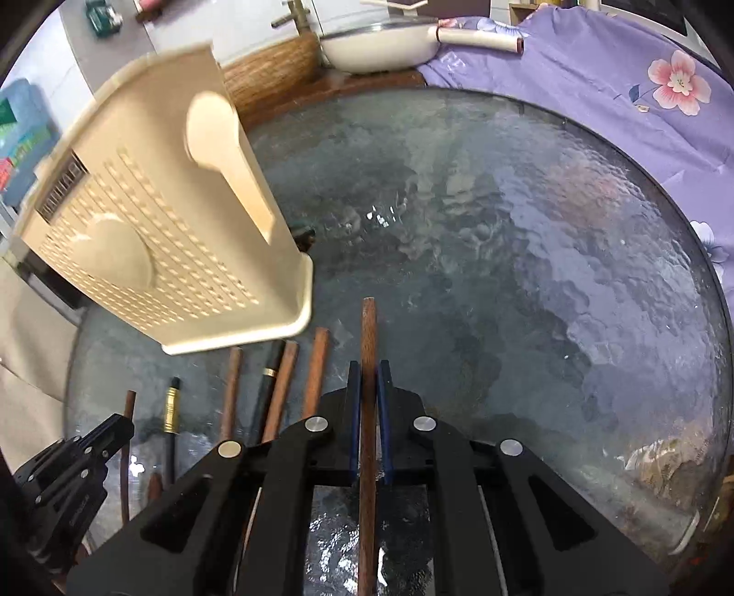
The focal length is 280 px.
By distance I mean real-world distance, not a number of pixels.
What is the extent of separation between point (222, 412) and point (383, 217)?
0.630ft

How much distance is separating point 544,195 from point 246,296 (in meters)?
0.248

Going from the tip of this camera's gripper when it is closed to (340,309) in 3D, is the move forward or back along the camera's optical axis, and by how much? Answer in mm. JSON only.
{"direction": "forward", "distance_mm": 58}

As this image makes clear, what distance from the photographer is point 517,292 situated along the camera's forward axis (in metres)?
0.164

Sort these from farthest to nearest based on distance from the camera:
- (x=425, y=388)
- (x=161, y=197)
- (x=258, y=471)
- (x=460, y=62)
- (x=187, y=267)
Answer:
(x=460, y=62) → (x=425, y=388) → (x=187, y=267) → (x=161, y=197) → (x=258, y=471)

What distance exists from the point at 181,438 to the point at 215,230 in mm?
160

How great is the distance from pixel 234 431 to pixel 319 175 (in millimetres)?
256

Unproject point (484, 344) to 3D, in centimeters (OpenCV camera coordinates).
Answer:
(6.8, 2.8, 15.2)

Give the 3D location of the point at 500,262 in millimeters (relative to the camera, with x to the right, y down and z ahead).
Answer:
(92, -24, 178)

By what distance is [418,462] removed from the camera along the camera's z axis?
0.216ft

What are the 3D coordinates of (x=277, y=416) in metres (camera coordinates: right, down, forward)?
(-0.053, 0.072, 0.153)

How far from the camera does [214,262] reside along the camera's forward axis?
0.406 ft

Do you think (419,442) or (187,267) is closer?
(419,442)

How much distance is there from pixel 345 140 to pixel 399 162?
10.4 centimetres

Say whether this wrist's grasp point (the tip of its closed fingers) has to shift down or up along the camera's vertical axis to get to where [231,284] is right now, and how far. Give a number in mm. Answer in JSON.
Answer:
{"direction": "up", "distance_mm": 43}

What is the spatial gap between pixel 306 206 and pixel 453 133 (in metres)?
0.192

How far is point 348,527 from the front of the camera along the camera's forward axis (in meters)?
0.113

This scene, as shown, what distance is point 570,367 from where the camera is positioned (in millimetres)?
130

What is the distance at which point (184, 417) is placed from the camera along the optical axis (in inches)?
6.59

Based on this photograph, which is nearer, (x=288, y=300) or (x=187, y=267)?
(x=187, y=267)

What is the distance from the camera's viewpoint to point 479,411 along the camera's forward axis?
0.133 metres

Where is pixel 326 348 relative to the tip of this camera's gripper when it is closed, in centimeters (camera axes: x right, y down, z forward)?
(-2.6, -0.4, 4.4)

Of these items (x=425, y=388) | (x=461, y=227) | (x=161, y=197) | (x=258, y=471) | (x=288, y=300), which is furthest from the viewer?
(x=461, y=227)

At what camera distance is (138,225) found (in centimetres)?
9.2

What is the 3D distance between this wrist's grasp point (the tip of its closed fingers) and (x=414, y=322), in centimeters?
5.4

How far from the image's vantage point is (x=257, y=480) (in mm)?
62

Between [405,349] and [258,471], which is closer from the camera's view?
[258,471]
